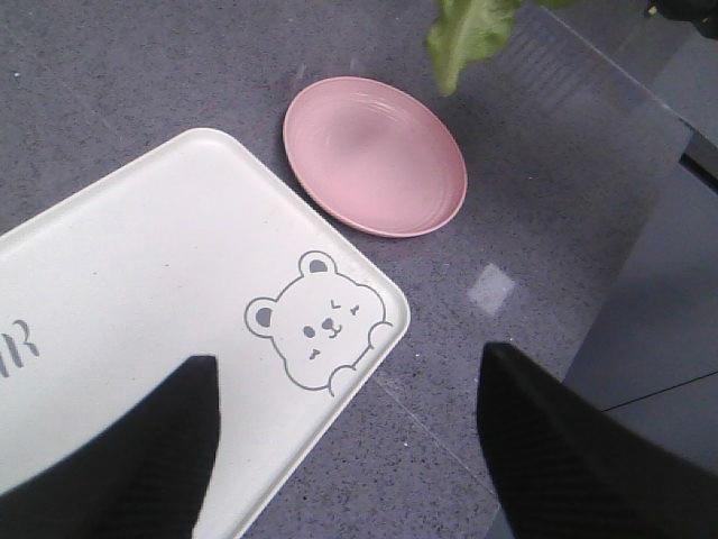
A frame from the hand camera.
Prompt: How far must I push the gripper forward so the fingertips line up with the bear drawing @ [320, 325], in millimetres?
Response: 311 millimetres forward.

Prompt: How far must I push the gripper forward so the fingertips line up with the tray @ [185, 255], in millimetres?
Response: 325 millimetres forward.

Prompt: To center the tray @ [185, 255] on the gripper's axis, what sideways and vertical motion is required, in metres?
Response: The gripper should go 0.127 metres left and 0.105 metres down.

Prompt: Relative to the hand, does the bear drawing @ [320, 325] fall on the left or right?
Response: For the bear drawing @ [320, 325], it's left.

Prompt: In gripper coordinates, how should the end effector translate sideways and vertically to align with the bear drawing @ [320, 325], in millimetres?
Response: Go 16 millimetres left and 164 millimetres down.

